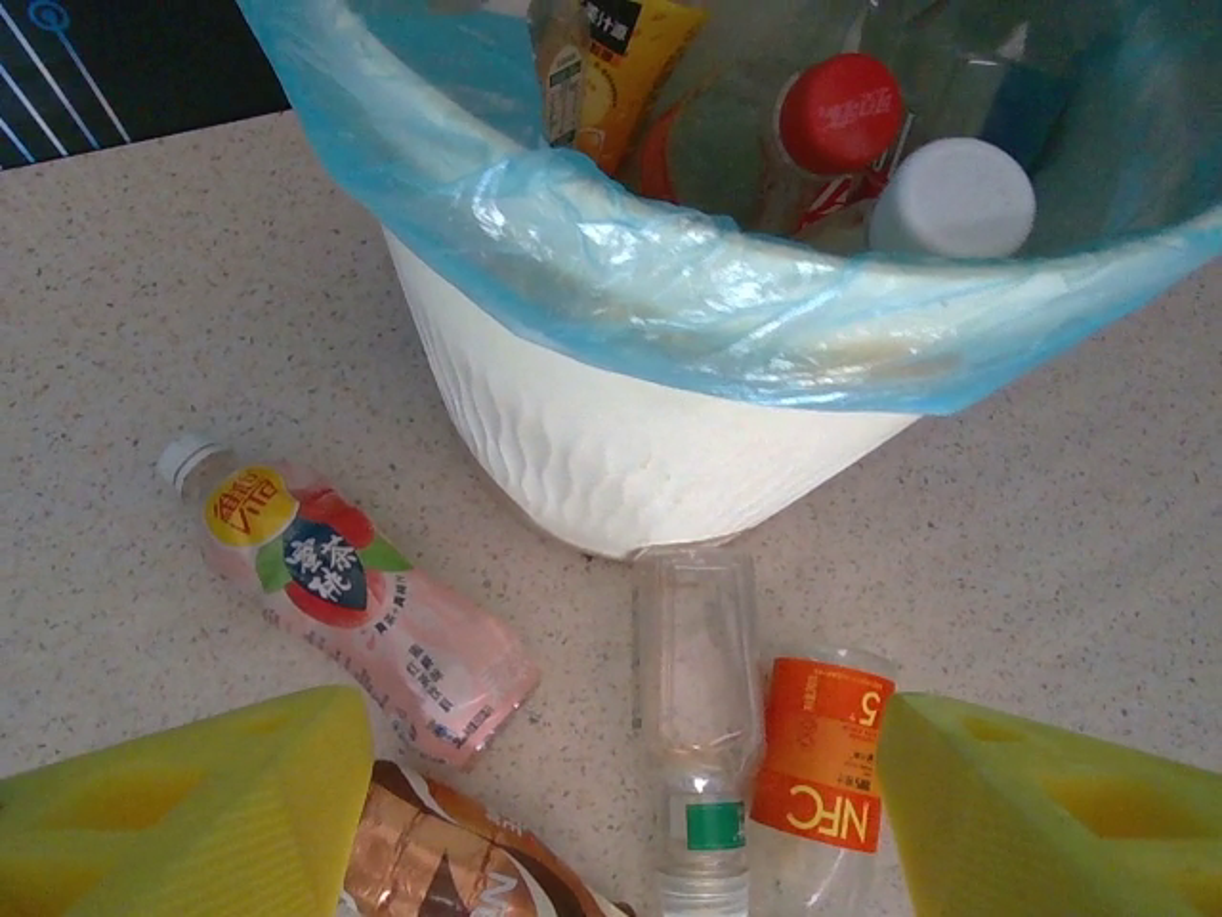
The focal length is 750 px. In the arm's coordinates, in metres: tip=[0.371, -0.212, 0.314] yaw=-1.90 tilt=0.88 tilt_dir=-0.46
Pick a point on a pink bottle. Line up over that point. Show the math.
Pink bottle: pixel (354, 593)
Spot straight below the gripper: (530, 758)
Error right in the picture ≈ -0.083 m
Error up in the picture ≈ 0.067 m
Picture right, in the arm's axes = (cos(yaw), sin(yaw)) = (cos(-1.90), sin(-1.90)) = (-0.323, -0.946)
Picture up, in the arm's axes = (-sin(yaw), cos(yaw)) = (0.946, -0.323)
Move = error right × picture right + error up × picture up = -0.083 × (-0.323, -0.946) + 0.067 × (0.946, -0.323) = (0.090, 0.057) m
New position = tip + move = (0.371, -0.212) + (0.090, 0.057) = (0.461, -0.155) m
Distance to move = √(0.090² + 0.057²) = 0.107 m
Already lined up (within 0.02 m)? 0.107 ≥ 0.02, so no
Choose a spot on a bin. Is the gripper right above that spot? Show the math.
Bin: pixel (611, 449)
Spot straight below the gripper: (530, 758)
Error right in the picture ≈ 0.014 m
Error up in the picture ≈ 0.089 m
Picture right, in the arm's axes = (cos(yaw), sin(yaw)) = (cos(-1.90), sin(-1.90)) = (-0.323, -0.946)
Picture up, in the arm's axes = (-sin(yaw), cos(yaw)) = (0.946, -0.323)
Move = error right × picture right + error up × picture up = 0.014 × (-0.323, -0.946) + 0.089 × (0.946, -0.323) = (0.080, -0.042) m
New position = tip + move = (0.371, -0.212) + (0.080, -0.042) = (0.451, -0.254) m
Distance to move = √(0.080² + (-0.042)²) = 0.090 m
Lined up (within 0.02 m)? 0.090 ≥ 0.02, so no
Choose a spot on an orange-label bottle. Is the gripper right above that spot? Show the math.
Orange-label bottle: pixel (821, 774)
Spot straight below the gripper: (530, 758)
Error right in the picture ≈ 0.126 m
Error up in the picture ≈ -0.007 m
Picture right, in the arm's axes = (cos(yaw), sin(yaw)) = (cos(-1.90), sin(-1.90)) = (-0.323, -0.946)
Picture up, in the arm's axes = (-sin(yaw), cos(yaw)) = (0.946, -0.323)
Move = error right × picture right + error up × picture up = 0.126 × (-0.323, -0.946) + (-0.007) × (0.946, -0.323) = (-0.047, -0.117) m
New position = tip + move = (0.371, -0.212) + (-0.047, -0.117) = (0.324, -0.329) m
Distance to move = √((-0.047)² + (-0.117)²) = 0.126 m
Lined up (within 0.02 m)? 0.126 ≥ 0.02, so no
